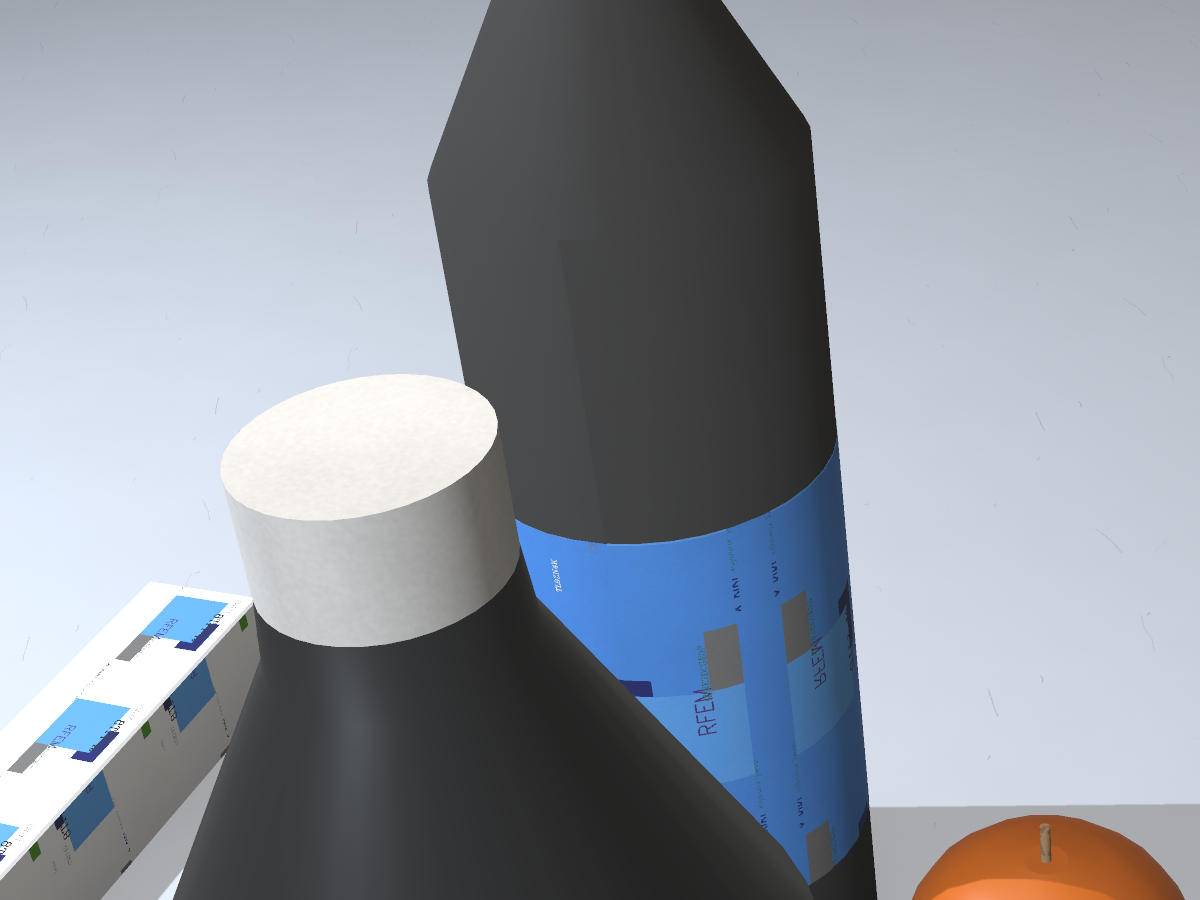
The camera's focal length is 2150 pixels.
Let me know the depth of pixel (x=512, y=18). 45.7 centimeters
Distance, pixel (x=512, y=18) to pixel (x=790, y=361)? 9.8 centimeters
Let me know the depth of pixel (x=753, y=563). 49.9 centimeters
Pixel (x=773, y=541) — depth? 49.9 centimeters
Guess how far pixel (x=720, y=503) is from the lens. 48.7 centimeters
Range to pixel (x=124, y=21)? 137.1 centimeters
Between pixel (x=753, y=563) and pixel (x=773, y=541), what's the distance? 0.7 centimeters
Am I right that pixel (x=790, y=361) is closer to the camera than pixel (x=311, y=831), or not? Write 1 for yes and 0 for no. 0
